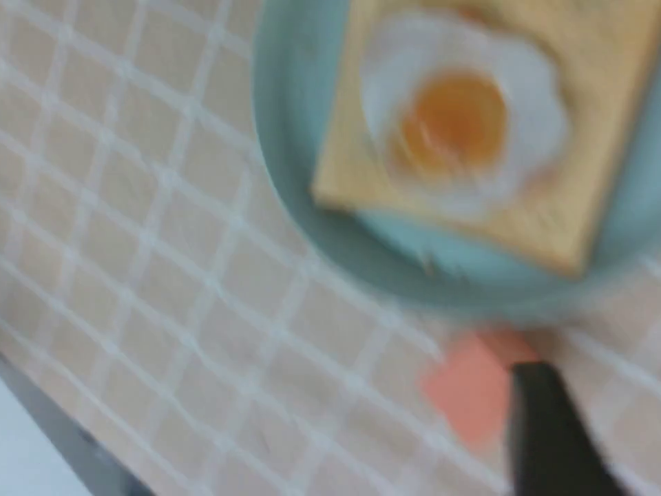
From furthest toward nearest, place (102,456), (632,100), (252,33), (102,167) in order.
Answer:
(102,456), (102,167), (252,33), (632,100)

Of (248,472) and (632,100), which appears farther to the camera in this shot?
(248,472)

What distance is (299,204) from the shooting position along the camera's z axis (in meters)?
0.29

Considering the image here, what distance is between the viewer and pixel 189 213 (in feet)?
1.13

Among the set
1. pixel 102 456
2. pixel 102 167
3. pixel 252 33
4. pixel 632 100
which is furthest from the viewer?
pixel 102 456

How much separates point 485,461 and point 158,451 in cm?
20.5

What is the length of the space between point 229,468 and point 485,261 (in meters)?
0.20

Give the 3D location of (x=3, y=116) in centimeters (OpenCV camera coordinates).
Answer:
(-20.4, -8.3, 40.5)

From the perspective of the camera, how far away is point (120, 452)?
0.40 meters

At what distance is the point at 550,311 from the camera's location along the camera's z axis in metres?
0.26

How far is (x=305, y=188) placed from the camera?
0.973ft

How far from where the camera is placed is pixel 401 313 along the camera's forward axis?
29.4cm

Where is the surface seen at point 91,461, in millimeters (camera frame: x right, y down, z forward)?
(-196, 176, 526)

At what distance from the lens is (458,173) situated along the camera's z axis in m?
0.23

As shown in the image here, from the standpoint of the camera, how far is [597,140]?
213 millimetres

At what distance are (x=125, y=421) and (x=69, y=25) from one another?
23.7 centimetres

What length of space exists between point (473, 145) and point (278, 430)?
0.651 ft

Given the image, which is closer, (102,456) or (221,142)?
(221,142)

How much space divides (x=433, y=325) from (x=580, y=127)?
113 mm

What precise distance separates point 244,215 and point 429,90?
13.5 cm

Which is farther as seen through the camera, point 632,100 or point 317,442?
point 317,442

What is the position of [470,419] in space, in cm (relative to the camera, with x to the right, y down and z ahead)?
(5.7, 6.9, 25.0)

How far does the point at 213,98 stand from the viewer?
1.060ft
